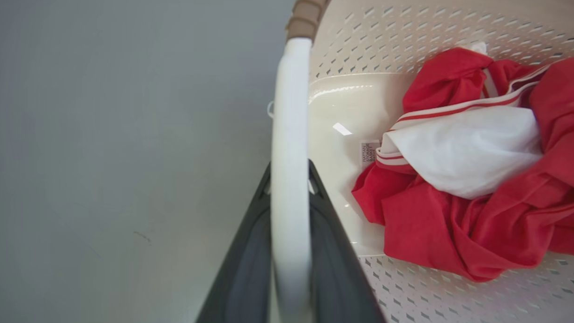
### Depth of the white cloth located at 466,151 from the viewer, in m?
That's 0.176 meters.

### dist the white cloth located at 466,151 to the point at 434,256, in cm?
Approximately 9.1 centimeters.

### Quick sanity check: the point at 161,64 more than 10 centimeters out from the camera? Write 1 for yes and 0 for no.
1

